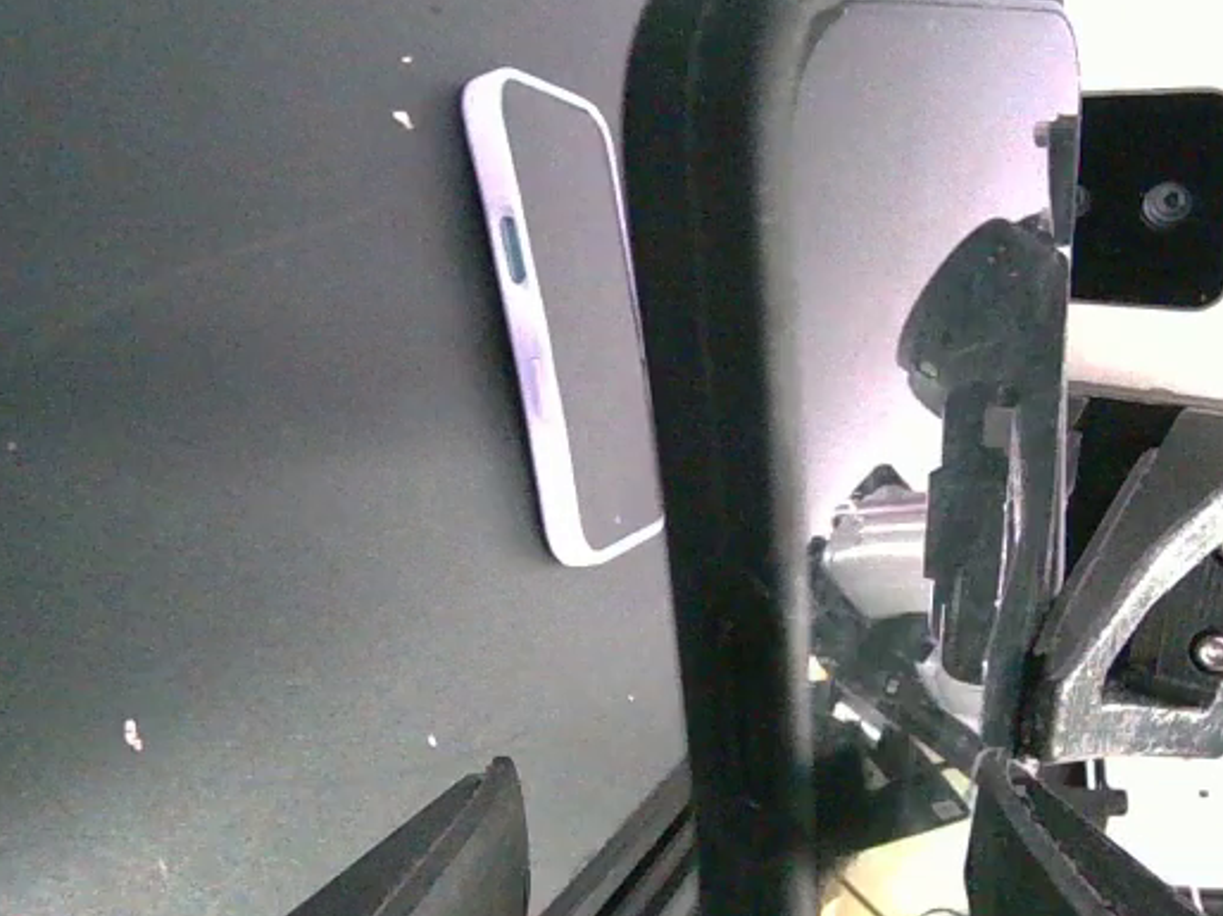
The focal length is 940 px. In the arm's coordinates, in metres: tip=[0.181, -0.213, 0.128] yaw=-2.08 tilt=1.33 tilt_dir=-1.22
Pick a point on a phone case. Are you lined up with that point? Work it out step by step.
Phone case: pixel (731, 20)
Where the gripper would land if lowered straight down: (748, 826)
Error right in the picture ≈ -0.051 m
Error up in the picture ≈ 0.050 m
Picture right, in the arm's axes = (cos(yaw), sin(yaw)) = (cos(-2.08), sin(-2.08)) = (-0.487, -0.873)
Picture up, in the arm's axes = (-sin(yaw), cos(yaw)) = (0.873, -0.487)
Move = error right × picture right + error up × picture up = -0.051 × (-0.487, -0.873) + 0.050 × (0.873, -0.487) = (0.068, 0.020) m
New position = tip + move = (0.181, -0.213) + (0.068, 0.020) = (0.249, -0.193) m
Length of the move = √(0.068² + 0.020²) = 0.071 m
Lined up (within 0.02 m)? 0.071 ≥ 0.02, so no
